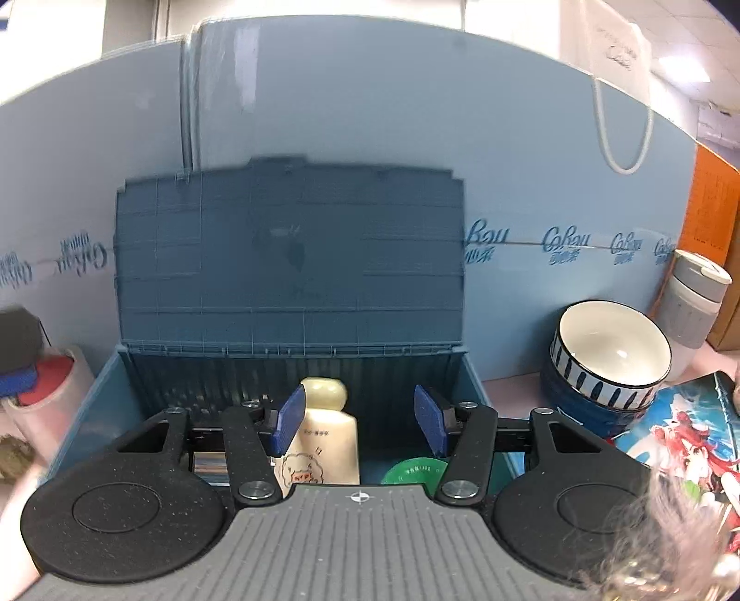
Question: Compute the depth of the blue storage bin at (477, 384) in camera coordinates.
Answer: 7 inches

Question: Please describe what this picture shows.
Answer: The picture shows a black and grey gripper in front of an open blue bin holding a cream-coloured bottle and a green round item, with stacked bowls, a tumbler and a colourful illustrated item to the right and light blue panels behind.

Question: Compute the depth of the small cream bottle at (326, 437) in camera coordinates.
Answer: 6 inches

Question: If you stretched a string from the small cream bottle at (326, 437) straight to pixel (434, 512), how long would it be?
Answer: 5 inches

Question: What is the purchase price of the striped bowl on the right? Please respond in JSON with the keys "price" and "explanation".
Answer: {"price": null, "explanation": "The price of the bowl cannot be determined from the photograph."}

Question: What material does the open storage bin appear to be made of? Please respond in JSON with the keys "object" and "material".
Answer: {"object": "open storage bin", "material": "plastic"}

